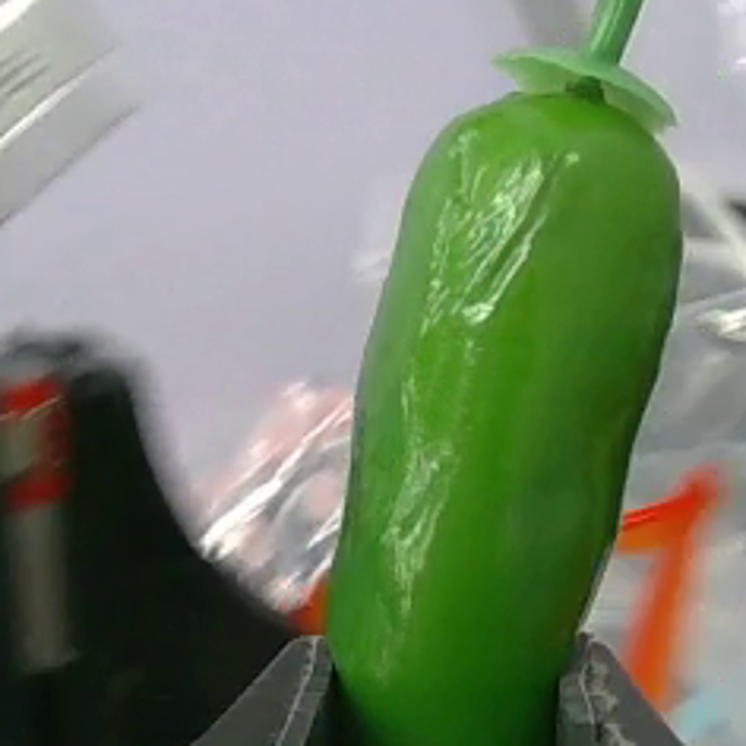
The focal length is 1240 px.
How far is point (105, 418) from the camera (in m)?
0.207
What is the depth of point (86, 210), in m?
0.717
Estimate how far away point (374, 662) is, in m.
0.125
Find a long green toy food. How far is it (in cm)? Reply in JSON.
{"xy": [523, 314], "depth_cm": 11.7}
